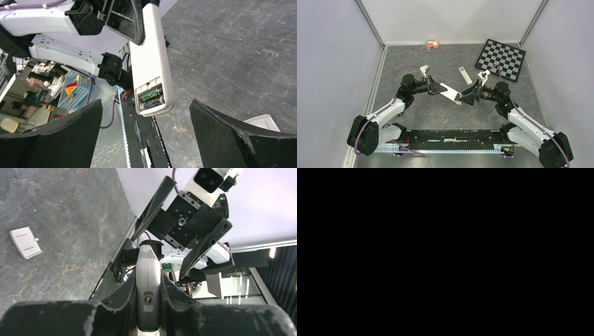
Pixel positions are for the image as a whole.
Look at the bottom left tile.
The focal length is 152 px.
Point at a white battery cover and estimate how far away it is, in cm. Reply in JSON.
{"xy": [25, 242], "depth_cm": 25.0}
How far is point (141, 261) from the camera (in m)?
0.104
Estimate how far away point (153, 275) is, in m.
0.099
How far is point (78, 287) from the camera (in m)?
0.350
